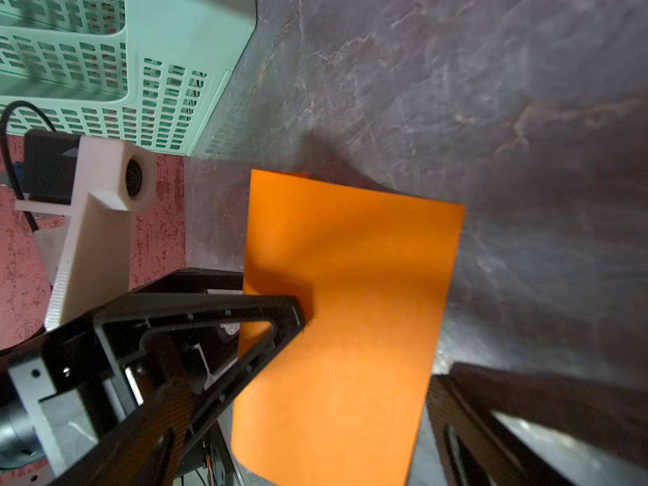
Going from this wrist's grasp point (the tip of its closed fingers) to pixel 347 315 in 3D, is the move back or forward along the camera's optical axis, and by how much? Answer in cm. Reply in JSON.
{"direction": "forward", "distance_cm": 2.5}

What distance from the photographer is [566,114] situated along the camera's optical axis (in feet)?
0.231

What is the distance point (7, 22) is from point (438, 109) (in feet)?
1.934

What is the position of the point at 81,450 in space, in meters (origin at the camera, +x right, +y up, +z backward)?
(-0.090, -0.072, -0.095)

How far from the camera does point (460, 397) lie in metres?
0.087

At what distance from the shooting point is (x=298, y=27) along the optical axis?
0.164m

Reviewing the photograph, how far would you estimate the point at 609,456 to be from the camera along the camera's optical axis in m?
0.068

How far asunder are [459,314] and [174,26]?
26.5 cm

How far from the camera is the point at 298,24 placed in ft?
0.541

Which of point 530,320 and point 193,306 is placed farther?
point 193,306

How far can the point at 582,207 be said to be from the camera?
69mm

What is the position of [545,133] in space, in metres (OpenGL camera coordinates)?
(0.056, 0.026, -0.074)

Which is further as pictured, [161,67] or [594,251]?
[161,67]

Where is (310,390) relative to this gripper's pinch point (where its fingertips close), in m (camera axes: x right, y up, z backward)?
(-0.001, -0.016, -0.035)

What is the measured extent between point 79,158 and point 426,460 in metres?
0.187

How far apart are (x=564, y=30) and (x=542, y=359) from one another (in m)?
0.077

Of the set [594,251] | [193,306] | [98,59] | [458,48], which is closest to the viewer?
[594,251]

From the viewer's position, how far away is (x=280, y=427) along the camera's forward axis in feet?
0.450

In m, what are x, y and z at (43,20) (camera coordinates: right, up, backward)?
(-0.403, 0.297, -0.354)

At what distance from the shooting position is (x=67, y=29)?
0.374m

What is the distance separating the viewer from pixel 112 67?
35.1 cm

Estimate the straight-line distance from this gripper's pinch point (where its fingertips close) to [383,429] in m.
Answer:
0.044

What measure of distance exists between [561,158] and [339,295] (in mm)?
83

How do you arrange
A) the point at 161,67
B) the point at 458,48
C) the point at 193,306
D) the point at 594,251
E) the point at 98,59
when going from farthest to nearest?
the point at 98,59, the point at 161,67, the point at 193,306, the point at 458,48, the point at 594,251

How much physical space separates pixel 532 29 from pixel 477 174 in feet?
0.118

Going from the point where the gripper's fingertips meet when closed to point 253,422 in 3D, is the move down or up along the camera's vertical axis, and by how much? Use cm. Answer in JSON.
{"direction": "down", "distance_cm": 3.9}

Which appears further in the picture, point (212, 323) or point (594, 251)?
point (212, 323)
